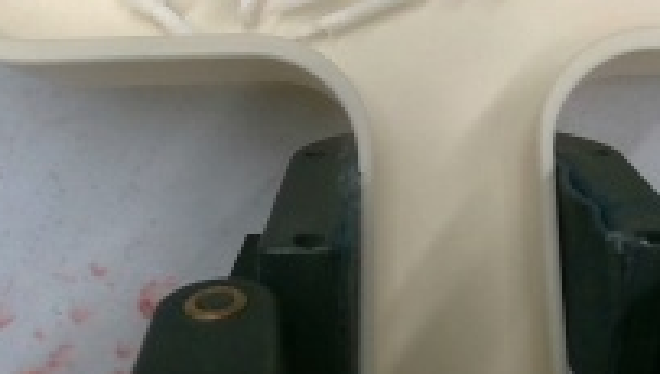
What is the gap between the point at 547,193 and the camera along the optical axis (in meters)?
0.091

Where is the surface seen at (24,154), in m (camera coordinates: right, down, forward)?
(-0.052, -0.005, 0.130)

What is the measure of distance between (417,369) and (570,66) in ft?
0.154

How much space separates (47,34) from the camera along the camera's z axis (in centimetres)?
11.5

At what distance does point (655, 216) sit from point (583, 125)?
3.3cm

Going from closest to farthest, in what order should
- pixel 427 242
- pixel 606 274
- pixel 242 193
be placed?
1. pixel 606 274
2. pixel 427 242
3. pixel 242 193

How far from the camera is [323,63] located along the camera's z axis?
0.092 meters

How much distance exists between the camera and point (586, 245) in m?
0.079

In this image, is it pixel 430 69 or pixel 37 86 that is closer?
pixel 430 69

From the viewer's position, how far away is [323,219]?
7.9 cm

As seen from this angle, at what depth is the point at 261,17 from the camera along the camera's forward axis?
0.363 ft

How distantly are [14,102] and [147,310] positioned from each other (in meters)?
0.044

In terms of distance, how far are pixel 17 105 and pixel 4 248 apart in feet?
0.082

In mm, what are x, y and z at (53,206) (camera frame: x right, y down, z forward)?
(-47, 4, 128)

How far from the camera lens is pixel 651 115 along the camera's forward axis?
4.38 inches

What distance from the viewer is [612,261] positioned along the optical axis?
2.82 inches

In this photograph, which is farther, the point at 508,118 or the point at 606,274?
the point at 508,118

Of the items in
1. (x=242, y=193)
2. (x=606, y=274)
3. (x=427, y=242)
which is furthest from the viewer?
(x=242, y=193)

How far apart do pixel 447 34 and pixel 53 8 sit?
2.37 inches

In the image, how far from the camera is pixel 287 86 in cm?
11.4

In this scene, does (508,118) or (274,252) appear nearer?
(274,252)

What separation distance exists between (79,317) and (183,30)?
0.052 metres

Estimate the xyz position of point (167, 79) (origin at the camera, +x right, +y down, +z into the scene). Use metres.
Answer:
(-0.023, -0.015, 0.108)
